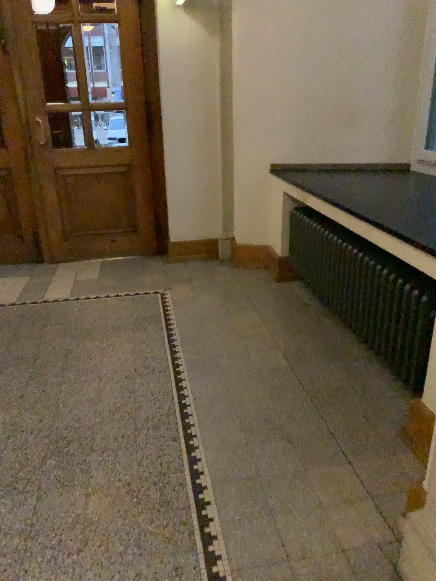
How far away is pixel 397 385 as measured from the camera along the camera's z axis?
2533 millimetres

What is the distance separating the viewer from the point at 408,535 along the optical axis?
4.83ft

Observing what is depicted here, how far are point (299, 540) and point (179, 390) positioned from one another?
107 cm

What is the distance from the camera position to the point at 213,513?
1.83 meters

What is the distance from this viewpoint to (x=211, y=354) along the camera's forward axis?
296cm

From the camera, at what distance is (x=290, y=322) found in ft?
11.0

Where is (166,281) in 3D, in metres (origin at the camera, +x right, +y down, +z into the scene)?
(-0.44, -0.02, 4.16)

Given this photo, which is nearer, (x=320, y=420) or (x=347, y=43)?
(x=320, y=420)

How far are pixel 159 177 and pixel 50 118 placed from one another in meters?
1.10

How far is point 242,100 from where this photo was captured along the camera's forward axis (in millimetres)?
4023

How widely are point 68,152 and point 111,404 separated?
277 centimetres

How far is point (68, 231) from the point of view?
4.66 meters

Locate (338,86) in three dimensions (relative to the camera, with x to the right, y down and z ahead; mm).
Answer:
(954, -1557, 3783)

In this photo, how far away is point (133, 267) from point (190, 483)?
9.30 feet

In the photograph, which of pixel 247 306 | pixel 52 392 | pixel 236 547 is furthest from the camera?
pixel 247 306

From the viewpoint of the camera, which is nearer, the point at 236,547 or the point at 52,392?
the point at 236,547

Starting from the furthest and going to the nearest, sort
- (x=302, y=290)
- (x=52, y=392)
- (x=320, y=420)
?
(x=302, y=290), (x=52, y=392), (x=320, y=420)

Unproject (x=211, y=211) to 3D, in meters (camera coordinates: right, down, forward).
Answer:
(-0.06, -0.69, 4.55)

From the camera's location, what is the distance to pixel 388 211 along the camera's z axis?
12.1 ft

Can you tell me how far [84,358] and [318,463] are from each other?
5.09 ft

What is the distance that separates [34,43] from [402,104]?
3.05m

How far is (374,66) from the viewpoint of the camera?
367 centimetres

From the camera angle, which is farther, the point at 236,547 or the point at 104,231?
the point at 104,231
